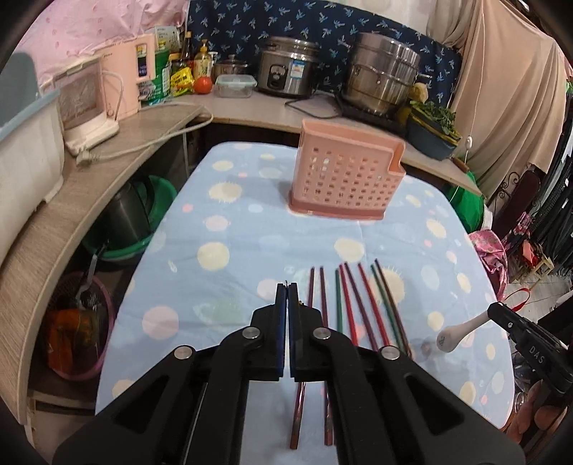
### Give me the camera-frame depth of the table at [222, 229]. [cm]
32.5 cm

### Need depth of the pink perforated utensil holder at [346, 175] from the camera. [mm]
324 mm

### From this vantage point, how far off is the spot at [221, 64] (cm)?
75.6 cm

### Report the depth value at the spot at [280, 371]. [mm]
66 mm

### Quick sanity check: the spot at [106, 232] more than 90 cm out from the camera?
nope

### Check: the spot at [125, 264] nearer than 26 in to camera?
yep

